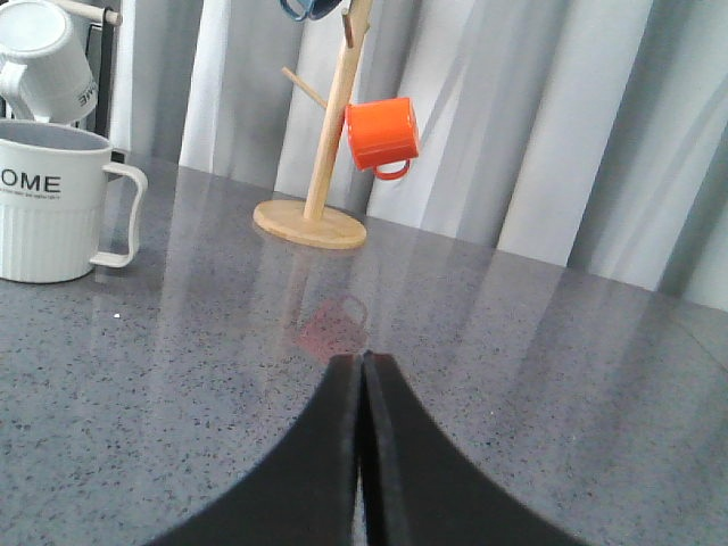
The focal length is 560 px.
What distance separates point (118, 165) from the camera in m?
0.399

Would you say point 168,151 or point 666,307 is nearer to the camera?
point 666,307

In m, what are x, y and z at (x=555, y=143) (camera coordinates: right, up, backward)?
(0.243, 0.145, -0.702)

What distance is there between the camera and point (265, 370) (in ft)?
1.170

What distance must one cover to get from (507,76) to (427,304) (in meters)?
0.348

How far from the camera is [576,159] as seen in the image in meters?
0.700

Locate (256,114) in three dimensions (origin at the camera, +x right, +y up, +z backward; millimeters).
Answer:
(-143, 201, -776)

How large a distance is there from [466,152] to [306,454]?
2.254 feet

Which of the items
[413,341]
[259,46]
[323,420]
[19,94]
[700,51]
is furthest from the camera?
[259,46]

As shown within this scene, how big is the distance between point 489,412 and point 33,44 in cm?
50.9

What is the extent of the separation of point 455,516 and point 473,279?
0.575m

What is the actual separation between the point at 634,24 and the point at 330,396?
0.693 m

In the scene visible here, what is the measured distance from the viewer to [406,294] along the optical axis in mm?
532

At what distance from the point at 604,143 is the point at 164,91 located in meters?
0.580

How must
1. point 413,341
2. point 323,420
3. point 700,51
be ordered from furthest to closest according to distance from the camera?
1. point 700,51
2. point 413,341
3. point 323,420

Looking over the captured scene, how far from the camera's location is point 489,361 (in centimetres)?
44.4

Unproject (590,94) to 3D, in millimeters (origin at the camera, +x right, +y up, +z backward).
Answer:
(275, 197, -673)

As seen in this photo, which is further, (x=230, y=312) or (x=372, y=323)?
(x=372, y=323)

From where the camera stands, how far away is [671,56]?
0.671 meters

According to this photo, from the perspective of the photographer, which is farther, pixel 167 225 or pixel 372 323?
pixel 167 225

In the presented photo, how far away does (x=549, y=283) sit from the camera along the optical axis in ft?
2.201

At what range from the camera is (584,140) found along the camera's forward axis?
0.690 m

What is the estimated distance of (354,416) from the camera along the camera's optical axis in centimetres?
8.7
